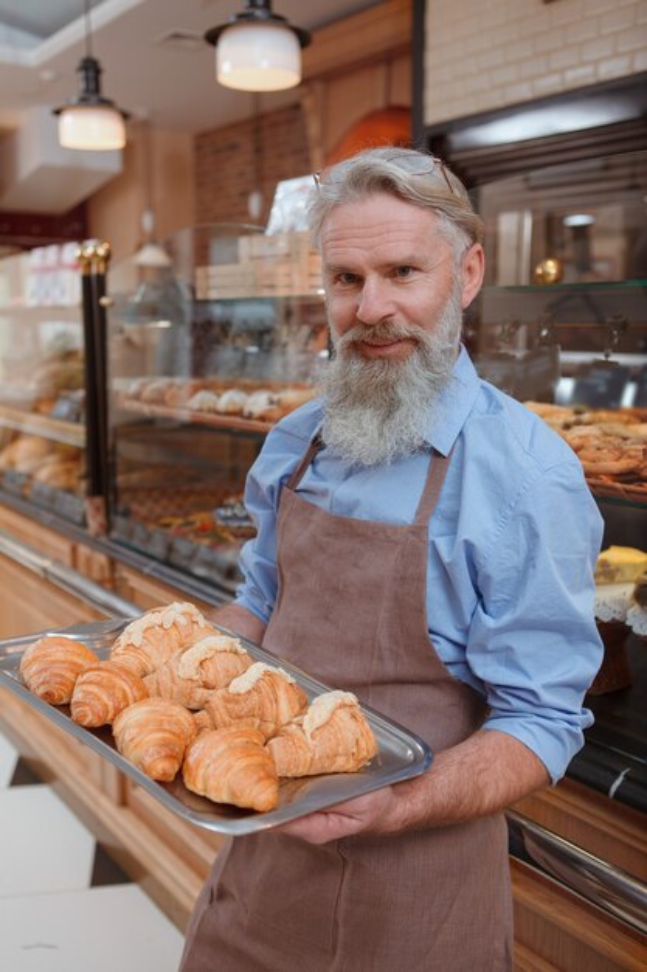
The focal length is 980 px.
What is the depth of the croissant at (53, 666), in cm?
138.4
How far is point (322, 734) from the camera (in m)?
1.184
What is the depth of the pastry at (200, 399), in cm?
315.2
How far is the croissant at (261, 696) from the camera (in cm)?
129.5
